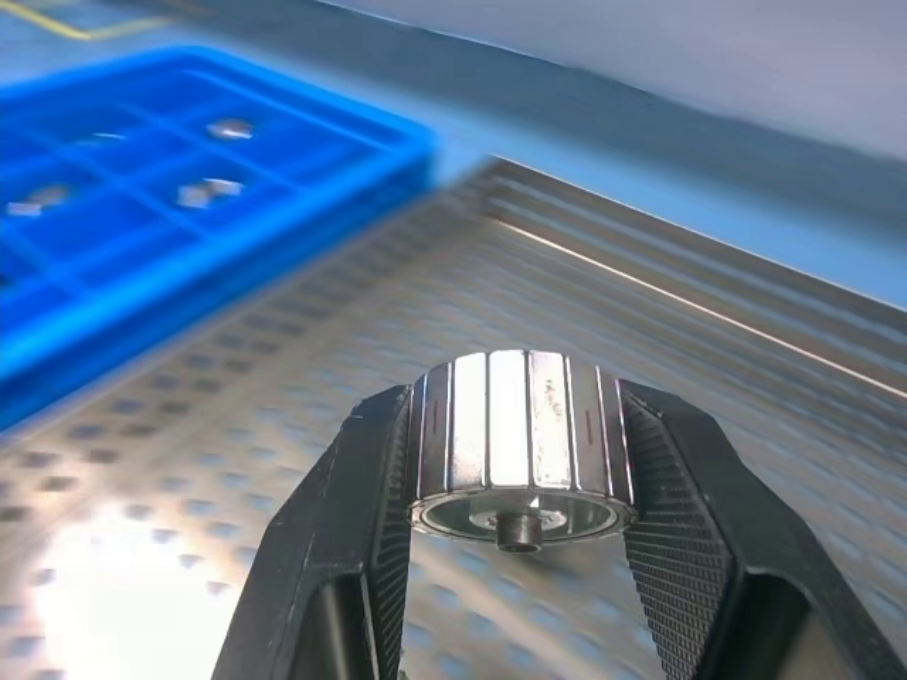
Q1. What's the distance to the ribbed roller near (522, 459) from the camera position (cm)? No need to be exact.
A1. 7 cm.

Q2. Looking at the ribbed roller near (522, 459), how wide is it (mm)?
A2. 31 mm.

